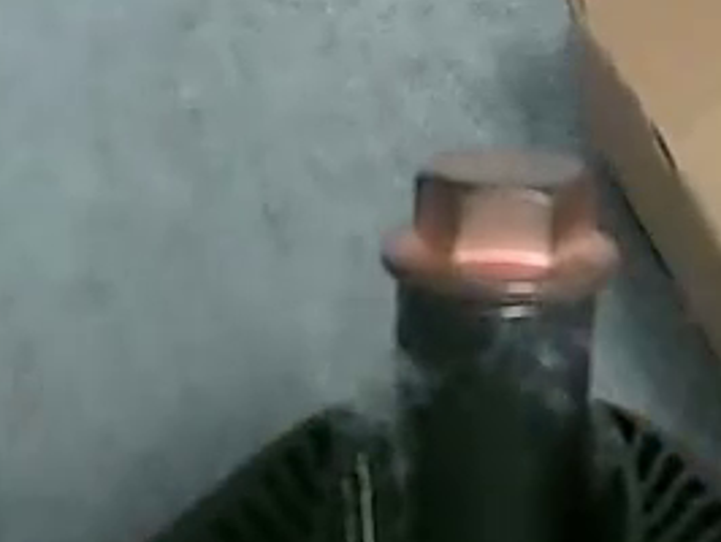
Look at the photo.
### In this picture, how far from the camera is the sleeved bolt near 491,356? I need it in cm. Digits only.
11.0

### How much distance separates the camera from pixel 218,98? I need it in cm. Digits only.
32.6

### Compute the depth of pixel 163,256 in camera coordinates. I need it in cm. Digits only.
29.7

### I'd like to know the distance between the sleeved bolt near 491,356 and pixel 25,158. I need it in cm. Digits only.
24.8

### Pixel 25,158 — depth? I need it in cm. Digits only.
33.5

